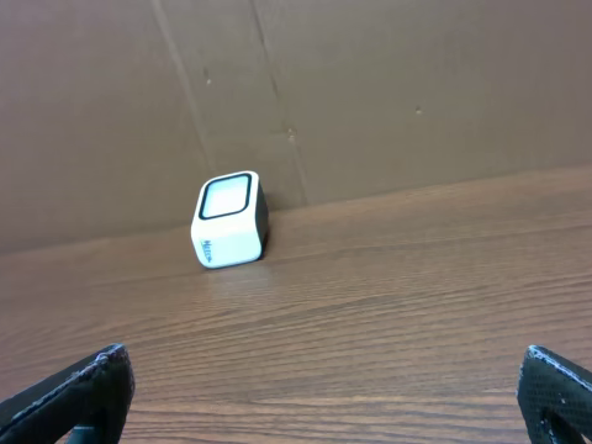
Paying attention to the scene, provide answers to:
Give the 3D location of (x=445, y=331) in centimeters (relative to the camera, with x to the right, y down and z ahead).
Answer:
(13.1, 9.5, 34.0)

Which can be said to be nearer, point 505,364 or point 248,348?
point 505,364

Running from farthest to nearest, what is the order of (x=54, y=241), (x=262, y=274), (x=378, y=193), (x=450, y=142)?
1. (x=54, y=241)
2. (x=378, y=193)
3. (x=450, y=142)
4. (x=262, y=274)

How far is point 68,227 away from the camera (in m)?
0.81

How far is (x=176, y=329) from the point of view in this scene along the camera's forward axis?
45.3 centimetres

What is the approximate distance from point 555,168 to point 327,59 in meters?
0.36

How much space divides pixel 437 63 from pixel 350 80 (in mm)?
121

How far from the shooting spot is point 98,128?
69.7 cm

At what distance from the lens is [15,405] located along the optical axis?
0.07 m

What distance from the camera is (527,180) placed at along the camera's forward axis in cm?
54.0

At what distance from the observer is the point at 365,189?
0.64 m

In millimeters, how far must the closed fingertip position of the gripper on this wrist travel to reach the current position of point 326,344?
284

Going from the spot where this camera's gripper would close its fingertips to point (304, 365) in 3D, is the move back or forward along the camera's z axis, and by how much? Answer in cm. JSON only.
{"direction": "forward", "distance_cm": 25.7}

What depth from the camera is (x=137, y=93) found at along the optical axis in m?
0.65

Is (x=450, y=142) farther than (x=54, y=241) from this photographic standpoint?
No

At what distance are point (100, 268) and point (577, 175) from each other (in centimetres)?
72.6

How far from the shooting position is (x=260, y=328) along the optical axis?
0.41 m

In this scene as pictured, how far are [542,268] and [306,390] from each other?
0.26 metres

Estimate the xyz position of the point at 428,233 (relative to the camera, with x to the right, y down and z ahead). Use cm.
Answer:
(16.6, 1.5, 48.9)

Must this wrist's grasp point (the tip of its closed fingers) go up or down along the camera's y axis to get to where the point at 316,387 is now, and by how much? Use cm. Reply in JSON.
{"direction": "down", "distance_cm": 10.0}

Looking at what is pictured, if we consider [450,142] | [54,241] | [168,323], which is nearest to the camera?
[168,323]

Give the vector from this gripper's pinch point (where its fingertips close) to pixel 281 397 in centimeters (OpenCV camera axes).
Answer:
(-1.7, 10.8, 23.1)

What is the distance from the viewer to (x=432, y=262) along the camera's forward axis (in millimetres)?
433

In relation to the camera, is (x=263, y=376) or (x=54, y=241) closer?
(x=263, y=376)

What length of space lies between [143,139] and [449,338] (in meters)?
0.57

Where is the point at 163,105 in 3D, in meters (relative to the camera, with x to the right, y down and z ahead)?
(-0.210, -0.186, 0.651)

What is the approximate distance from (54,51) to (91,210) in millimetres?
279
